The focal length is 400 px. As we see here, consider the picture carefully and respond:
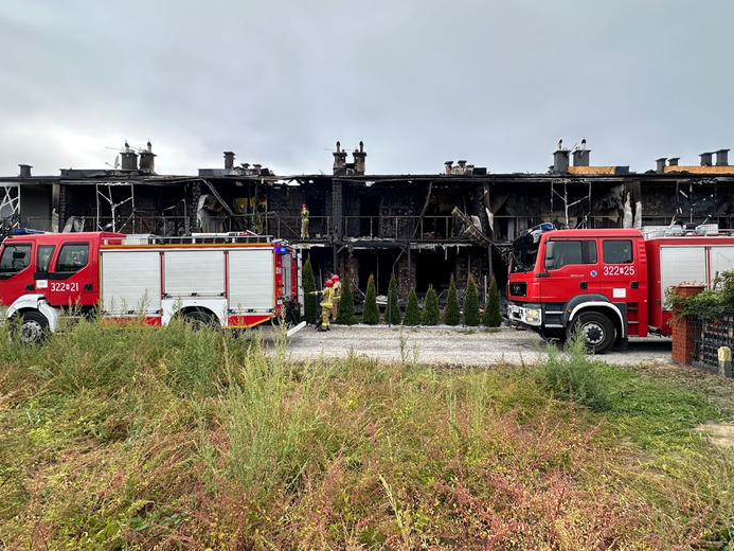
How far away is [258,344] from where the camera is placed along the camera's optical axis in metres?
4.58

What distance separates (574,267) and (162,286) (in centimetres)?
969

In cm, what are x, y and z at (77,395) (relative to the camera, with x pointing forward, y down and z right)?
(465, 137, -330)

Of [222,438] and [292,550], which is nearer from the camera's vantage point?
[292,550]

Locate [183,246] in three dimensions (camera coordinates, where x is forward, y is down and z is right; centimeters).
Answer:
(976, -70, -441)

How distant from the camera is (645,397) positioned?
535 centimetres

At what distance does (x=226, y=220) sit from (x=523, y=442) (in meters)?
20.5

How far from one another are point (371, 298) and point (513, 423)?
11337 millimetres

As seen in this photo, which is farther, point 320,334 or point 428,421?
point 320,334

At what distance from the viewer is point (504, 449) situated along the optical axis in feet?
10.6

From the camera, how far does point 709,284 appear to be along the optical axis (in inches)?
355

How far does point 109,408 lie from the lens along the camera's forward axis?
13.9ft

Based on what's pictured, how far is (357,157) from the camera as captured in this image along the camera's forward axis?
2062 cm

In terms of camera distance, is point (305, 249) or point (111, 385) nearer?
point (111, 385)

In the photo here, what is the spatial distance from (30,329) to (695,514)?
39.9 ft

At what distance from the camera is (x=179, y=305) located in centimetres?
906

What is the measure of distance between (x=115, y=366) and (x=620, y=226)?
20.7 metres

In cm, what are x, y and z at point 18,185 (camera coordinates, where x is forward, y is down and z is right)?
(1939, -425, -1653)

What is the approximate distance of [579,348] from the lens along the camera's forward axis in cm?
527

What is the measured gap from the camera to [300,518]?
7.87ft

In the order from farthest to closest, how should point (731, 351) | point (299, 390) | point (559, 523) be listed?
point (731, 351) → point (299, 390) → point (559, 523)

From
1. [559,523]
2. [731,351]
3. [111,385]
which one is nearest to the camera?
[559,523]

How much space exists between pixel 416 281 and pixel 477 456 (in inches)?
722
